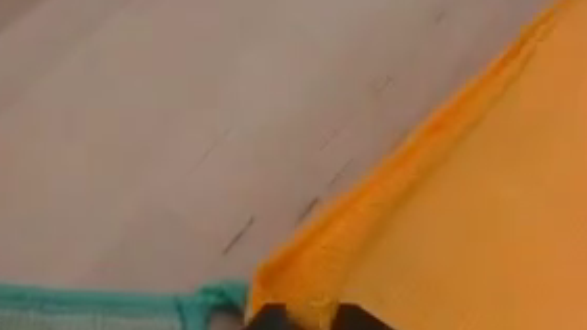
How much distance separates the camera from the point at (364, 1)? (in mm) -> 230 millimetres.
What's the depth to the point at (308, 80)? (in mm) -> 208 millimetres.
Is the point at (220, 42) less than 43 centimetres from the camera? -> Yes.
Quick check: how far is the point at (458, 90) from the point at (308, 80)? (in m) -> 0.050 metres.
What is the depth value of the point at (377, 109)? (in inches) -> 8.3 inches.
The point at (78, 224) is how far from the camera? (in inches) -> 6.6 inches.
